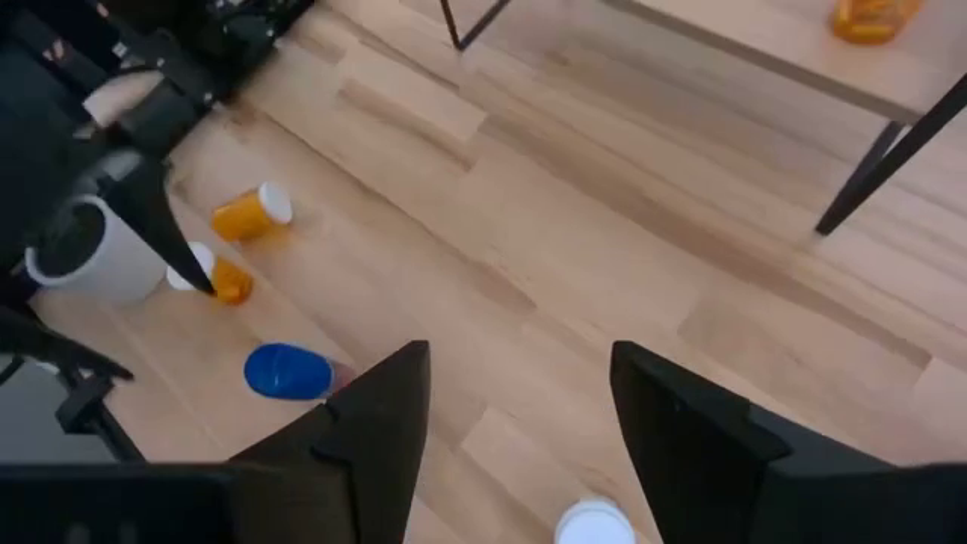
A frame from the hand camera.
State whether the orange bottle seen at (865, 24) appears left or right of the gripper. Right.
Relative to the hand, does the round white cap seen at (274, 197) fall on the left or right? Left.
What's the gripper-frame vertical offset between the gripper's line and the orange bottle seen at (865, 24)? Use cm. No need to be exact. 9cm up.
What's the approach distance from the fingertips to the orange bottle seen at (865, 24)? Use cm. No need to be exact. 22cm.
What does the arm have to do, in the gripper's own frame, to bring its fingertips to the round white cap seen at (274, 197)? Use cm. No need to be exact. 22cm left, then 4cm down, then 39cm forward.
